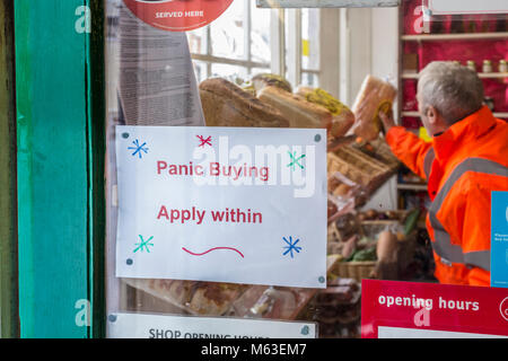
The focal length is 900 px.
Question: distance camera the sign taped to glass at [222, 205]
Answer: 128 cm

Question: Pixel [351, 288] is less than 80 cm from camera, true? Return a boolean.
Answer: false

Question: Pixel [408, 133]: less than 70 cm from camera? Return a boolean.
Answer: false

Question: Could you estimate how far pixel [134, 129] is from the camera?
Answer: 130 cm

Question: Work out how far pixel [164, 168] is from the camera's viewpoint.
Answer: 129 cm

